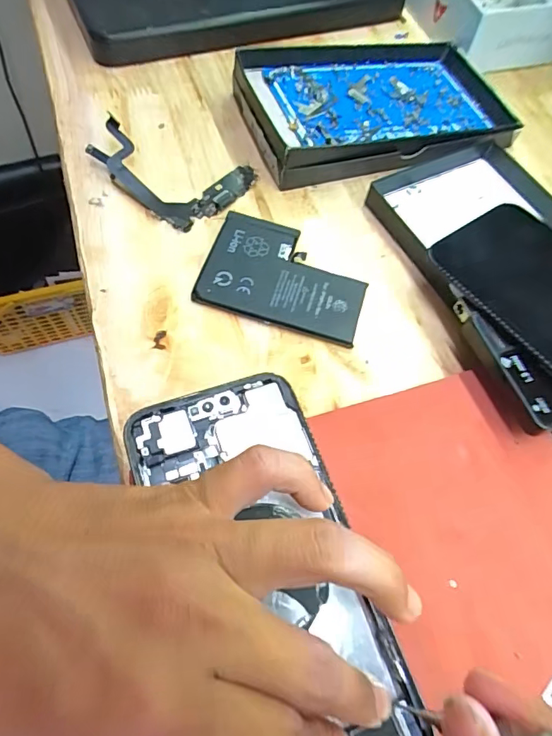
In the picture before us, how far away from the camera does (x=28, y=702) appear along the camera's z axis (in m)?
0.117

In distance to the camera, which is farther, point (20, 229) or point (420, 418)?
point (20, 229)

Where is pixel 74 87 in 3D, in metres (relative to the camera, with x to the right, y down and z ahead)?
(-0.139, -0.193, 0.334)

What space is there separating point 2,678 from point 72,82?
0.357 metres

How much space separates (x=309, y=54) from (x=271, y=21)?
0.051 meters

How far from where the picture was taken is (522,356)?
227mm

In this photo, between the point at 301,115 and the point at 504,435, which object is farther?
the point at 301,115

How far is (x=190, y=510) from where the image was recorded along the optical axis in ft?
0.509

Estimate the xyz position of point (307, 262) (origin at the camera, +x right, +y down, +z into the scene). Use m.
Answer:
(0.018, -0.060, 0.275)

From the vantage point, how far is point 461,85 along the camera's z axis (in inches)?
13.74

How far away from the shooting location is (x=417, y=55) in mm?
343

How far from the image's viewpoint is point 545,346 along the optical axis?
0.227 metres

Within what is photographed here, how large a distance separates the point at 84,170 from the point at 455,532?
28.6 cm

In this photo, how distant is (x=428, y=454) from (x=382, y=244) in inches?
5.07

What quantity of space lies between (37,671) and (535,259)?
264 mm

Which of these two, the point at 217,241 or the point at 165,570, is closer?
the point at 165,570

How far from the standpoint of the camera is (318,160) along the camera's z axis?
286mm

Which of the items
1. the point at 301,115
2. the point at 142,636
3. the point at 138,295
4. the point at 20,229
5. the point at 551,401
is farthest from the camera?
the point at 20,229

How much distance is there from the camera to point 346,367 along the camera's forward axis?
9.89 inches

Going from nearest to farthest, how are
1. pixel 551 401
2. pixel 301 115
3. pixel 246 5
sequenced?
pixel 551 401
pixel 301 115
pixel 246 5

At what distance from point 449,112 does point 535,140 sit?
0.063 metres

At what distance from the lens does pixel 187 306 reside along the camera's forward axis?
0.855 feet

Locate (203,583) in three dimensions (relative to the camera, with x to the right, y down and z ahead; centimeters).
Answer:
(-2.0, 5.9, 13.3)
